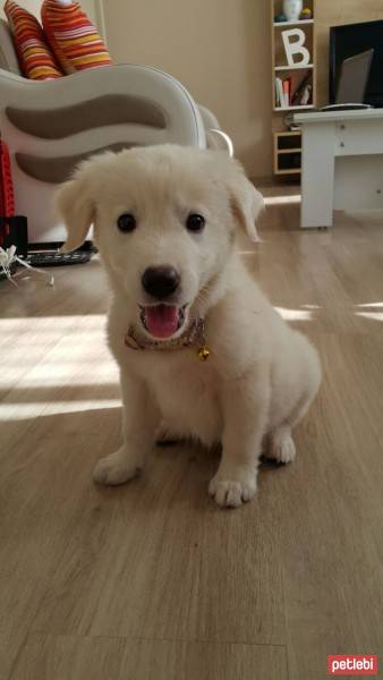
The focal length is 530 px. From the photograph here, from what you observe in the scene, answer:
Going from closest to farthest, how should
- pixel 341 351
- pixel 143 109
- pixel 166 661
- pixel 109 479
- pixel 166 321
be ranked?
1. pixel 166 661
2. pixel 166 321
3. pixel 109 479
4. pixel 341 351
5. pixel 143 109

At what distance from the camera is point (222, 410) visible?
106 cm

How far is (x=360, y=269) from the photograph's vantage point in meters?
2.66

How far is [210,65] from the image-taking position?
671 cm

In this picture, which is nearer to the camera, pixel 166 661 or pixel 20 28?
pixel 166 661

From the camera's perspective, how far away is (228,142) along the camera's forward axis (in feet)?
15.7

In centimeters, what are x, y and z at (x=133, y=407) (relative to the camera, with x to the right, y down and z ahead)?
(-13, 15, 114)

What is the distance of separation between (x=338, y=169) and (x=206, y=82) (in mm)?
3614

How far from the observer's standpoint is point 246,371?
1.01 meters

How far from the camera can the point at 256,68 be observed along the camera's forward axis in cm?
666

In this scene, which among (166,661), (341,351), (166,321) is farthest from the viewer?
(341,351)

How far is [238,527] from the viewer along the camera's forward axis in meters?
0.97

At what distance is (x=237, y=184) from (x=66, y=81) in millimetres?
2412

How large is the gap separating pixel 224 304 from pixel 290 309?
3.84 feet

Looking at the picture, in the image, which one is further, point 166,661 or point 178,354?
point 178,354

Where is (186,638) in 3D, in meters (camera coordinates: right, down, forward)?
(-0.01, 0.42, 0.75)

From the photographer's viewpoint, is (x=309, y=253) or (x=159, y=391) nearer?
(x=159, y=391)

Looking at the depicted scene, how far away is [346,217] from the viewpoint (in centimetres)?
416

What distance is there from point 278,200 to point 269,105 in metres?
2.12

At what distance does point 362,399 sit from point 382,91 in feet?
20.6

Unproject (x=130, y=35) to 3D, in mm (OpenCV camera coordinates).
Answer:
(-773, -3880, 6699)

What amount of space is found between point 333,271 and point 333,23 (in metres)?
5.11

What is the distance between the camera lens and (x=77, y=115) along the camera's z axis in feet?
9.95
